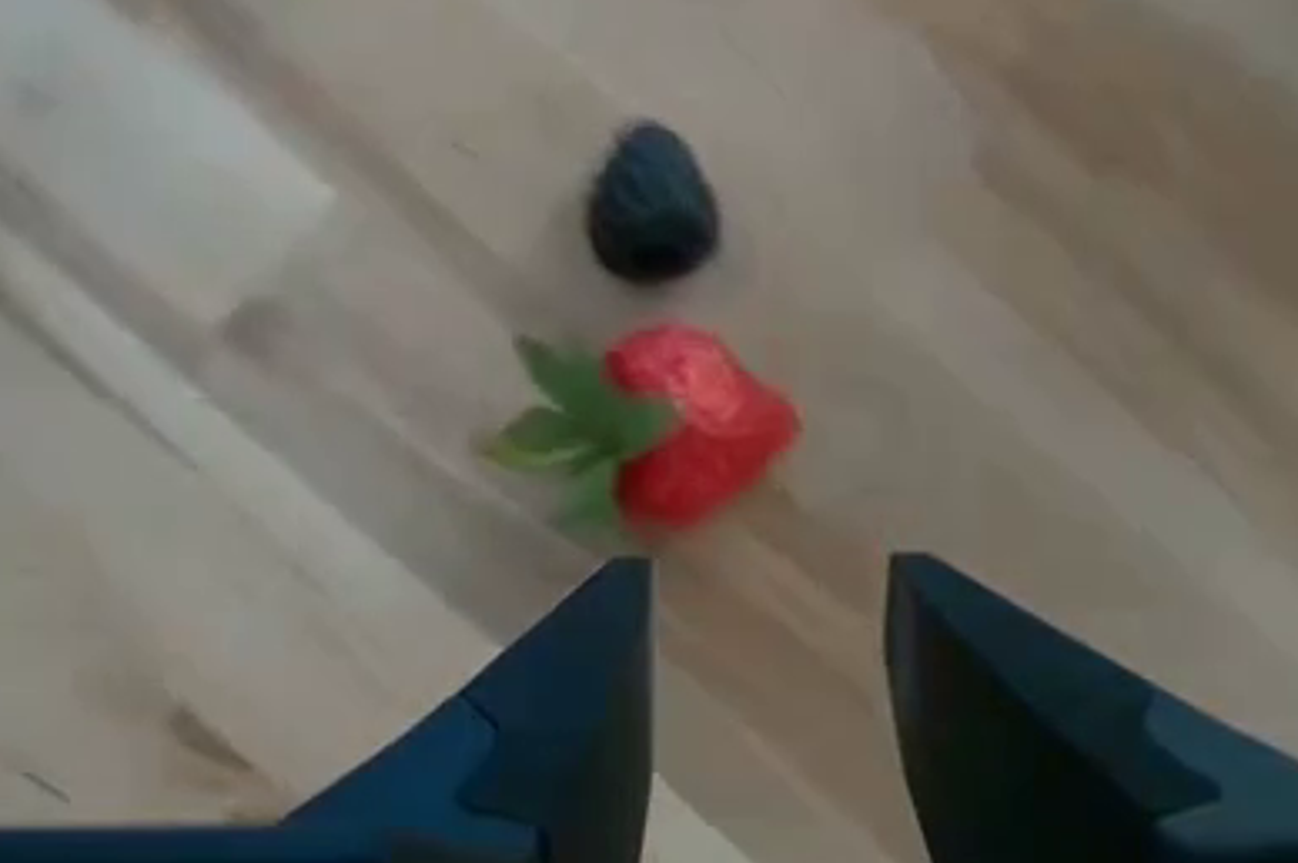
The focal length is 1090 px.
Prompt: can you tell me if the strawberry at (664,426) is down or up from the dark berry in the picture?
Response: down

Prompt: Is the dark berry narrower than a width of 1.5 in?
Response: yep

